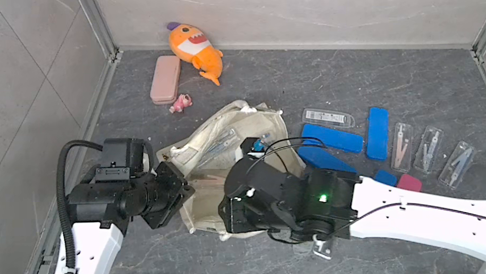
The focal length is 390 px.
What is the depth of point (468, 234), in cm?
43.1
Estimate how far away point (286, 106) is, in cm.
109.7
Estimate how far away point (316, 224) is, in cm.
47.3
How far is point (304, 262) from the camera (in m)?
0.831
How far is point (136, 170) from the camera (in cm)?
60.4
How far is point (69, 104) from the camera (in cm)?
103.6
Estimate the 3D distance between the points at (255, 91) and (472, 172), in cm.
60.7
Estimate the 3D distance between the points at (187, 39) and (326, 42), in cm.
44.0
